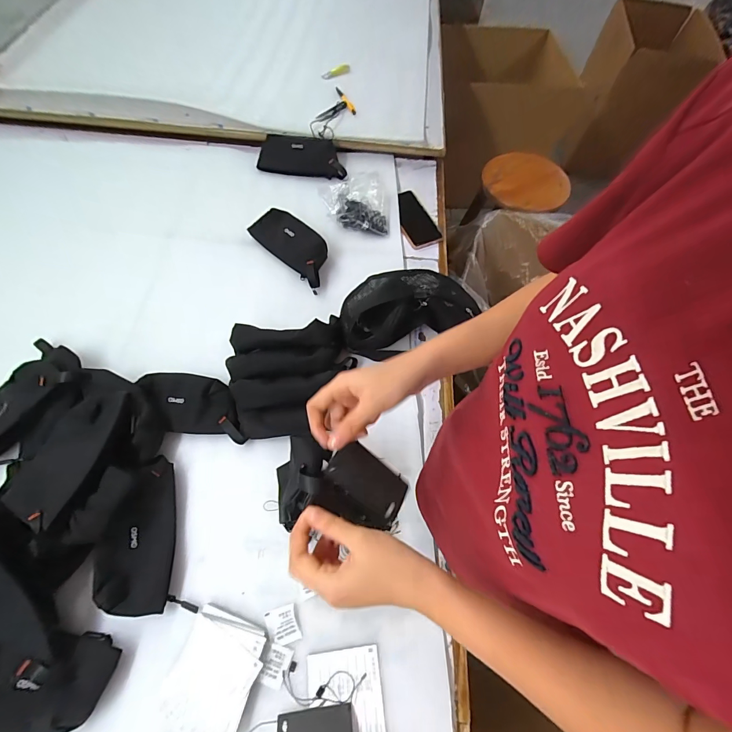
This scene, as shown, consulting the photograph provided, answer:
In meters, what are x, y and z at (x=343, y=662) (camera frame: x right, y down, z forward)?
(-0.029, 0.388, 0.467)

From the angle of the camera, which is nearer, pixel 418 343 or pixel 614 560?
pixel 614 560

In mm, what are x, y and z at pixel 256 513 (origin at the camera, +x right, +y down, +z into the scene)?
(-165, 222, 539)

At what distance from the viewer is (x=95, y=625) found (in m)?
0.47

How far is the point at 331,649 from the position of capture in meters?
0.47

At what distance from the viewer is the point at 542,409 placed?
0.23 metres

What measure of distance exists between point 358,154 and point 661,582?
0.97 m

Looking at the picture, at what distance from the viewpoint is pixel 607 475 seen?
0.18 m

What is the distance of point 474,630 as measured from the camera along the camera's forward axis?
0.895 feet

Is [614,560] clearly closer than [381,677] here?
Yes

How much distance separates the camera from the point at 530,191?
1.17 meters

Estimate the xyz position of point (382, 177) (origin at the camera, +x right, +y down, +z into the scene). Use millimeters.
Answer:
(38, -433, 820)

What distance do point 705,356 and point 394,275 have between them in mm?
565

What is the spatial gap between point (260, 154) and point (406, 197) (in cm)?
36.5

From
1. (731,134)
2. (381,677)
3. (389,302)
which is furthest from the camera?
(389,302)

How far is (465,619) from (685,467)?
20.2cm

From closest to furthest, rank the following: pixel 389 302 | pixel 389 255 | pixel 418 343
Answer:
pixel 389 302 → pixel 418 343 → pixel 389 255

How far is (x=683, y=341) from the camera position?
0.576 ft

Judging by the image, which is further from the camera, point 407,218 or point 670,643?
point 407,218

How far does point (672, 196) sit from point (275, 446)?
21.17 inches

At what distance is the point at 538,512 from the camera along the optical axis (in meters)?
0.21

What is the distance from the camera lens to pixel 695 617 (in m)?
0.14

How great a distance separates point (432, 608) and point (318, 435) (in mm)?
177
